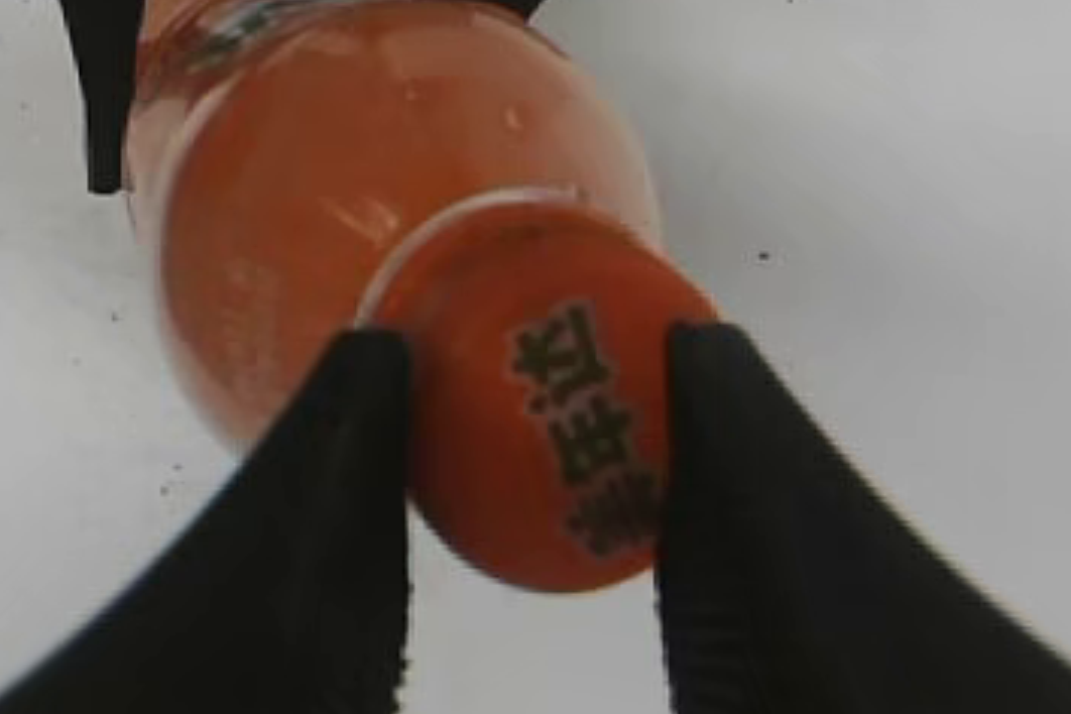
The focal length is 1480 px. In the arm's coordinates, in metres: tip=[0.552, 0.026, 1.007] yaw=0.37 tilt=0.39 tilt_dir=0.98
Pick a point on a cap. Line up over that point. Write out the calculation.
Cap: pixel (549, 440)
Where the gripper would land: (539, 453)
Offset right in the picture ≈ -0.001 m
Offset up in the picture ≈ 0.004 m
Picture right, in the arm's axes = (cos(yaw), sin(yaw)) = (cos(0.37), sin(0.37)) = (0.932, 0.362)
Picture up, in the arm's axes = (-sin(yaw), cos(yaw)) = (-0.362, 0.932)
Move = offset right × picture right + offset up × picture up = -0.001 × (0.932, 0.362) + 0.004 × (-0.362, 0.932) = (-0.002, 0.003) m
Target = tip + move = (0.552, 0.026) + (-0.002, 0.003) = (0.550, 0.029) m
Distance to move = √((-0.002)² + 0.003²) = 0.004 m
Lined up already (within 0.02 m)? 0.004 < 0.02, so yes
